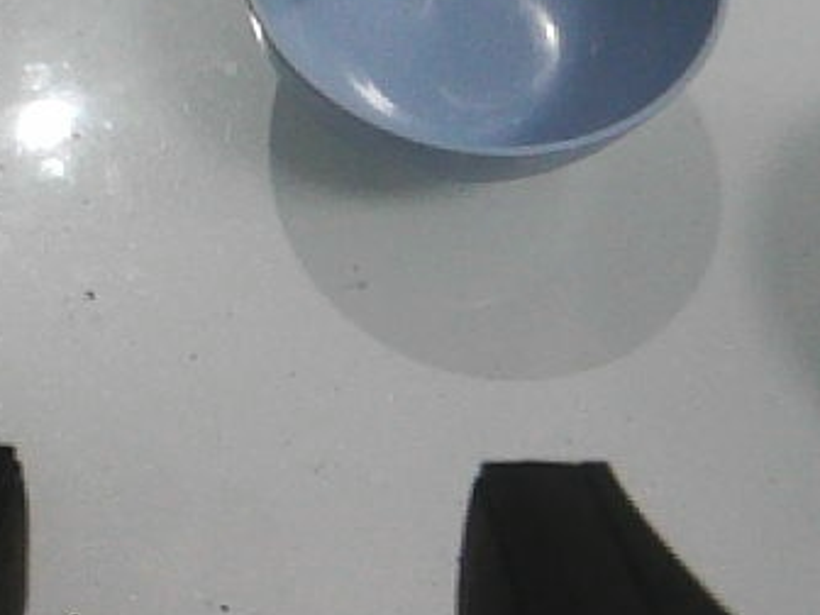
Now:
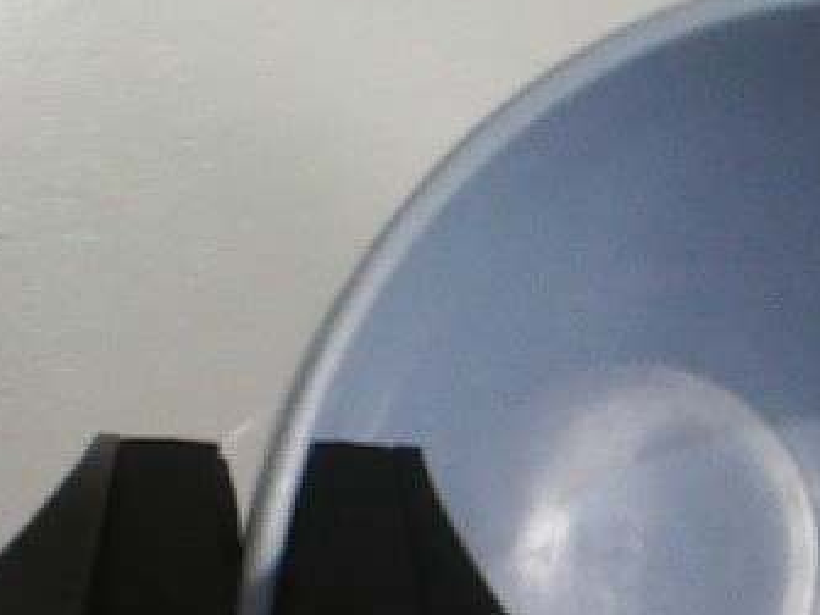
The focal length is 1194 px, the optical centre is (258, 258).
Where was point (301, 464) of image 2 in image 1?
on the gripper
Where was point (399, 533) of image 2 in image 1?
on the gripper
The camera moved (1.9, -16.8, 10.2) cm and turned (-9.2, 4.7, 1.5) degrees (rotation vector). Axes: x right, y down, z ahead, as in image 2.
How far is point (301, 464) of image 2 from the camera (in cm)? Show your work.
Same point in image 1: it moves with the camera, so can't triangulate
Depth ≈ 10.8 cm
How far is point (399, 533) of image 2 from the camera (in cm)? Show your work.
Same point in image 1: it moves with the camera, so can't triangulate
Depth ≈ 9.9 cm
